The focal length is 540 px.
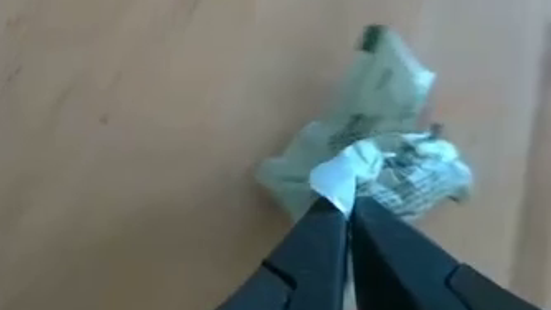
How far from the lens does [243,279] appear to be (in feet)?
0.397

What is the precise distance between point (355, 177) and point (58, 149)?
6.3cm

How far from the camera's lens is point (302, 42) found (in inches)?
5.36

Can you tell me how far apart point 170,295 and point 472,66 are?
10.1 centimetres

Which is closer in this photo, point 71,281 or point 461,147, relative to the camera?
point 71,281

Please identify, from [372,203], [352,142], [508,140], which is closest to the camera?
[372,203]

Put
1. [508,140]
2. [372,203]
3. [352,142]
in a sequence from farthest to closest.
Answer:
[508,140] > [352,142] > [372,203]

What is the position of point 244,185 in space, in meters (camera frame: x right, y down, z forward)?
(-0.007, 0.007, 0.125)

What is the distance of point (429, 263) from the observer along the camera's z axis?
0.251 feet

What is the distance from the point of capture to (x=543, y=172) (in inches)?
5.85

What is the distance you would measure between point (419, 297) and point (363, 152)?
5.3 cm

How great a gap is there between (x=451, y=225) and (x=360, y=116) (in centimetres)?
3.9

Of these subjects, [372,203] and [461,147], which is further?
[461,147]

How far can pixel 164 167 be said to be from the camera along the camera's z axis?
121mm

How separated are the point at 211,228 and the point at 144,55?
42 mm

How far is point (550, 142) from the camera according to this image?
0.151m

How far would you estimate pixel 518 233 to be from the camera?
142mm

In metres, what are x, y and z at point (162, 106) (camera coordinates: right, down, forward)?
(-0.025, -0.011, 0.123)

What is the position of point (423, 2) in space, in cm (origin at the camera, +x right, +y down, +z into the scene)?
(4.2, -4.3, 14.9)

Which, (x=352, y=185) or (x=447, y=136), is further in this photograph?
(x=447, y=136)

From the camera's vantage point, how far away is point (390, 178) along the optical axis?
121 mm

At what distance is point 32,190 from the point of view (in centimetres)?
11.3

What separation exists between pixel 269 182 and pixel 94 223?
38mm
